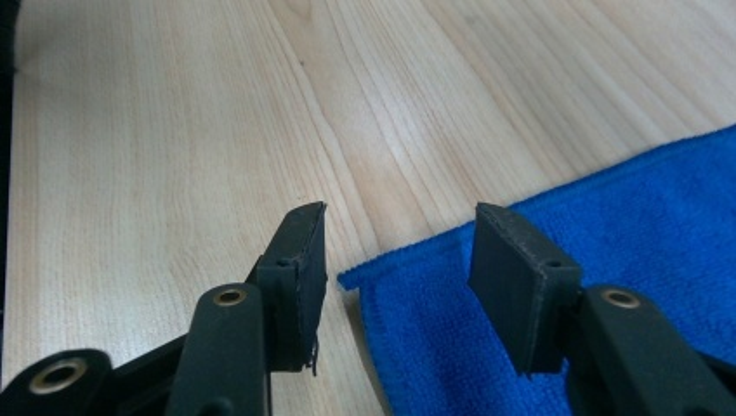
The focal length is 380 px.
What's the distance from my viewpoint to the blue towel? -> 12.9cm.
